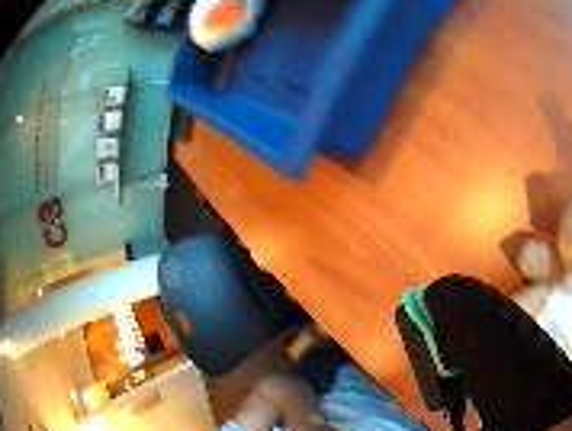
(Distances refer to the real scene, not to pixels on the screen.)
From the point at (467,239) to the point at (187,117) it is 24 in.
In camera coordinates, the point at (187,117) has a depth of 22 in.
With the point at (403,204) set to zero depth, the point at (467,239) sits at -2 in.
